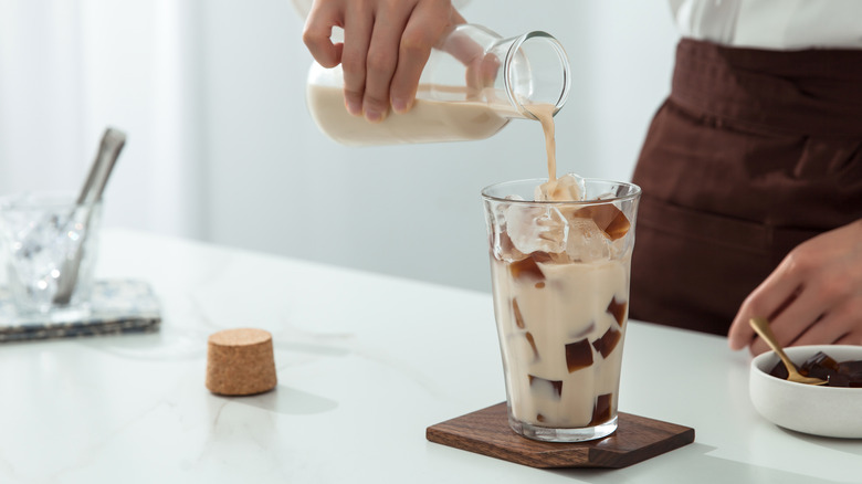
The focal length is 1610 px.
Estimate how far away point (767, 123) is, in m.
1.150
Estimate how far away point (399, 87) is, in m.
0.929
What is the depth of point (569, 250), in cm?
81.0
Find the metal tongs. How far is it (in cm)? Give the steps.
Pixel: (86, 203)
Opposite edges: (58, 305), (113, 128)
Size in the image = √((113 − 58)² + (305 − 128)²) = 185 px
Actual size ≈ 12.5 cm
Depth = focal length × actual size / size in the image = 1610 × 12.5 / 185 = 108.8 cm
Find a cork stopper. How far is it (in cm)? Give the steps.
Pixel: (240, 361)
Opposite edges: (207, 368), (272, 356)
Size in the image = √((272 − 207)² + (368 − 356)²) = 66 px
Actual size ≈ 3.8 cm
Depth = focal length × actual size / size in the image = 1610 × 3.8 / 66 = 92.7 cm
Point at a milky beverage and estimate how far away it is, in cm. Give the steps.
Pixel: (561, 302)
Opposite edges: (550, 105), (564, 428)
Size in the image = √((564 − 550)² + (428 − 105)²) = 323 px
Actual size ≈ 16.4 cm
Depth = focal length × actual size / size in the image = 1610 × 16.4 / 323 = 81.7 cm
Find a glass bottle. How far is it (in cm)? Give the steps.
Pixel: (454, 91)
Opposite edges: (315, 122), (567, 64)
Size in the image = √((567 − 315)² + (122 − 64)²) = 259 px
Actual size ≈ 14.6 cm
Depth = focal length × actual size / size in the image = 1610 × 14.6 / 259 = 90.8 cm
